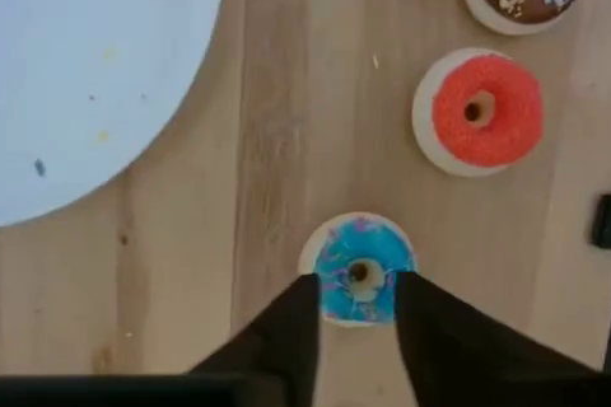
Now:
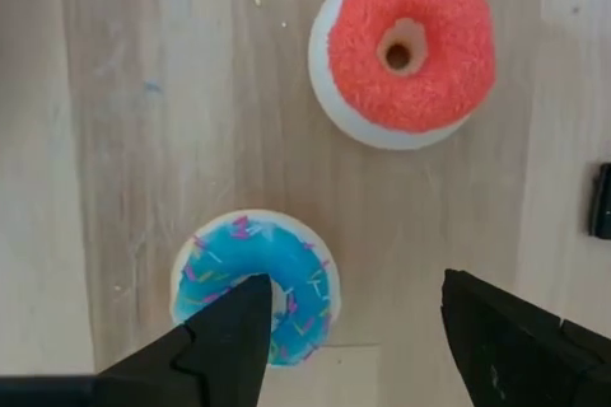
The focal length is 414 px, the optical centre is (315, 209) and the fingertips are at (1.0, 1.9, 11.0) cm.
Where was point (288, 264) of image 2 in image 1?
[390, 252]
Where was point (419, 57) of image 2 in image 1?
[488, 115]
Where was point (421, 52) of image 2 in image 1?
[490, 112]
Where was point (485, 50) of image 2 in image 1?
[537, 116]
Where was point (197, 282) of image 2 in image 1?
[329, 261]
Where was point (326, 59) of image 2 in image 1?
[430, 114]
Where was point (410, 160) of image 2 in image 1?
[471, 183]
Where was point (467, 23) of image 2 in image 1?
[526, 98]
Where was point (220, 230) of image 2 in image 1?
[348, 225]
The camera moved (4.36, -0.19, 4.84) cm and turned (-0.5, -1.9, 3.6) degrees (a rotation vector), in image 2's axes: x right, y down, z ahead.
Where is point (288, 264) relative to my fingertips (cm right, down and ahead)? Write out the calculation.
Match in image 1: (390, 252)
Lens distortion: small
Corrected for the turn = (390, 252) rotated by (0.5, 1.9, -3.6) degrees = (407, 243)
Disparity in x = 407 - 288 = 119 px
Pixels from centre = 407 - 315 = 92 px
Depth = (focal length · move right - pixels from centre · move ahead) / disparity = (414 · 4.36 - 92 · 4.84) / 119 = (1805.04 - 445.28) / 119 = 1359.76 / 119 = 11.4 cm
Right of the camera = (x - centre x) · depth / focal length = (288 - 315) · 11.4 / 414 = -0.7 cm
Down from the camera = (y - centre y) · depth / focal length = (264 - 209) · 11.4 / 414 = 1.5 cm
Offset = (right, down, depth) - fingertips = (-0.7, 1.5, 11.4) - (1.0, 1.9, 11.0) = (-1.7, -0.4, 0.4) cm
Between the fingers? maybe
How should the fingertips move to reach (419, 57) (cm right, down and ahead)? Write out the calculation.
Match in image 1: (488, 115)
Lens distortion: small
Corrected for the turn = (488, 115) rotated by (0.5, 1.9, -3.6) degrees = (498, 99)
Disparity in x = 498 - 419 = 79 px
Pixels from centre = 498 - 315 = 183 px
Depth = (focal length · move right - pixels from centre · move ahead) / disparity = (414 · 4.36 - 183 · 4.84) / 79 = (1805.04 - 885.72) / 79 = 919.32 / 79 = 11.6 cm
Right of the camera = (x - centre x) · depth / focal length = (419 - 315) · 11.6 / 414 = 2.9 cm
Down from the camera = (y - centre y) · depth / focal length = (57 - 209) · 11.6 / 414 = -4.3 cm
Offset = (right, down, depth) - fingertips = (2.9, -4.3, 11.6) - (1.0, 1.9, 11.0) = (1.9, -6.2, 0.6) cm
Between the fingers? no
